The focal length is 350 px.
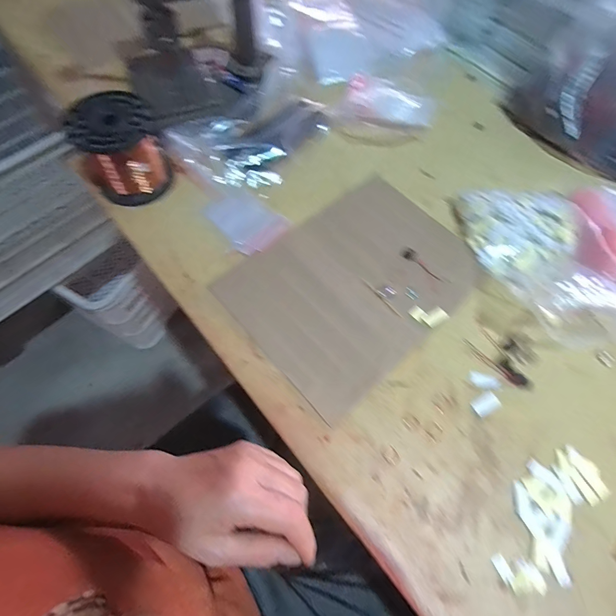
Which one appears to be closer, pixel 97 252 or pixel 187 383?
pixel 97 252

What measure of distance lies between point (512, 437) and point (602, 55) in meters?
0.512

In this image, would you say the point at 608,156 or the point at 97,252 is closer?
the point at 608,156

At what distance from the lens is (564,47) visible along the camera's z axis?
481 mm

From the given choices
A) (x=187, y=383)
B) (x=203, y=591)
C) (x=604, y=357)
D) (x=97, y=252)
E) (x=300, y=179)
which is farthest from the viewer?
(x=187, y=383)

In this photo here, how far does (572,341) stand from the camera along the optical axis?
37.8 cm

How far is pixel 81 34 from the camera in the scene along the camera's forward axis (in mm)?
632

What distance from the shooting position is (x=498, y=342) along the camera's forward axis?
0.380m

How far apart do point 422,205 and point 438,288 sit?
12.7 centimetres

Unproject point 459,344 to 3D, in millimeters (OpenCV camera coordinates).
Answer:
(165, 40, 378)

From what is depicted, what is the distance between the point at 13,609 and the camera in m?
0.205

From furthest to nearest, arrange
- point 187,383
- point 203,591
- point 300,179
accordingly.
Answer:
1. point 187,383
2. point 300,179
3. point 203,591

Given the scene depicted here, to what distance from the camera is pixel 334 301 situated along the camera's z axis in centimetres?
39.1

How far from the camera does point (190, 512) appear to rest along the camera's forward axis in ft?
0.776

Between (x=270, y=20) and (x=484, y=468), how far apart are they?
71.9cm

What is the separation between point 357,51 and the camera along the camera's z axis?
617 millimetres

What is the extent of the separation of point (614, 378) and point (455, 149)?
1.149ft

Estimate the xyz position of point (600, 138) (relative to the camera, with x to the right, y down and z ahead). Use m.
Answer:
(0.396, -0.230, 0.472)

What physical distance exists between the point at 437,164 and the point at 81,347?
3.811 feet

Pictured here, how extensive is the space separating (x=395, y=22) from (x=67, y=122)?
1.903ft

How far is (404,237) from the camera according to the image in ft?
1.424

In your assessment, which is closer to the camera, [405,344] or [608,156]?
[405,344]

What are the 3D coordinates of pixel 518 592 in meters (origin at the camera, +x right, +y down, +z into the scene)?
(0.172, 0.233, 0.285)
